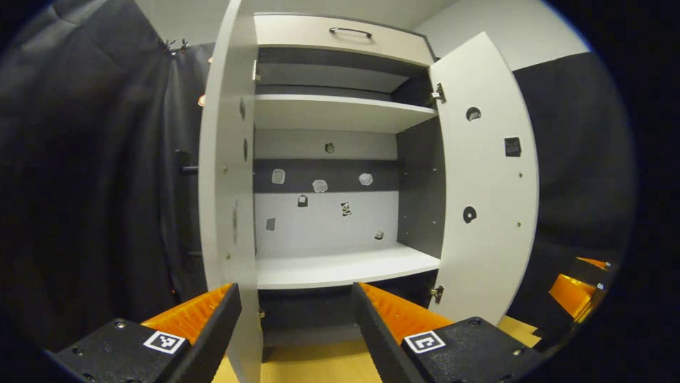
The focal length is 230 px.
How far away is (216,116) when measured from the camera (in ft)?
0.551

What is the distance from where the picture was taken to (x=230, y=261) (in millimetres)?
210

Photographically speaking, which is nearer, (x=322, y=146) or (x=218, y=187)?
(x=218, y=187)

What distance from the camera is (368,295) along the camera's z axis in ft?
0.437

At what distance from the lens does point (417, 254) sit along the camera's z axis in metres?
0.632

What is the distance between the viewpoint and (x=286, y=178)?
0.695m

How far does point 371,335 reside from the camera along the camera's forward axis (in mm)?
99

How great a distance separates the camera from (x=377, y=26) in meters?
0.471

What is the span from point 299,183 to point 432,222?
0.426m

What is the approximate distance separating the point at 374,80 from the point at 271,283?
708 mm

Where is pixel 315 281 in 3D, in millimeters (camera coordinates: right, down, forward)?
(-46, 219, 454)

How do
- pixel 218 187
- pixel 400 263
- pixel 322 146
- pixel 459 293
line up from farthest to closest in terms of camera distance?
pixel 322 146, pixel 400 263, pixel 459 293, pixel 218 187

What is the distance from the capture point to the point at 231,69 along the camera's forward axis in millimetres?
198

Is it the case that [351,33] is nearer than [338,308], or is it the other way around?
[351,33]

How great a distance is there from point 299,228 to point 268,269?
0.225 meters

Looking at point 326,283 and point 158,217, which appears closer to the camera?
point 326,283

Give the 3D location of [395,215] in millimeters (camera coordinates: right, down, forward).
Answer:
(204, 99, 813)

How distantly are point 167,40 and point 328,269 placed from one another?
125.4cm

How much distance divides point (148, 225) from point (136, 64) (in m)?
0.675

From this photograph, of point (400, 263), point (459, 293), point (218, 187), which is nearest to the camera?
point (218, 187)

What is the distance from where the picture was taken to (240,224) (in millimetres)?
273

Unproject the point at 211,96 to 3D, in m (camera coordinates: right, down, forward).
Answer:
(-0.113, -0.099, 0.166)

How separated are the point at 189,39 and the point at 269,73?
2.254 feet
